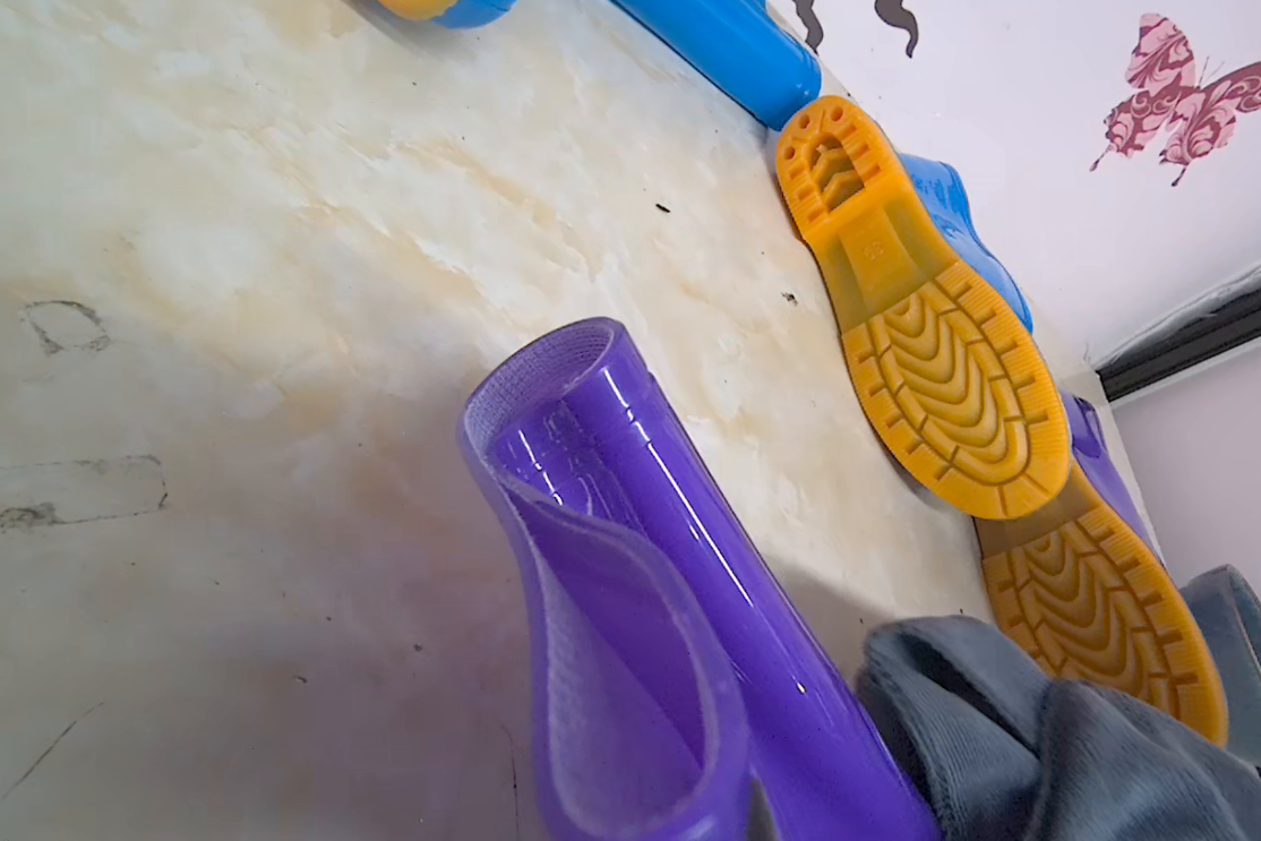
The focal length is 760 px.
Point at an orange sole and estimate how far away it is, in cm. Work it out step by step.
Location: (953, 384)
Edges: (779, 145), (1042, 506)
Apparent size = √((1042 - 779)² + (506 - 145)²) = 447 px
Actual size ≈ 23.2 cm
Depth = focal length · actual size / apparent size = 760 · 23.2 / 447 = 39.4 cm
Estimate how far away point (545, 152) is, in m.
0.30
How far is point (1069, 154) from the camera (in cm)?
73.5
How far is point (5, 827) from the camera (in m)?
0.12
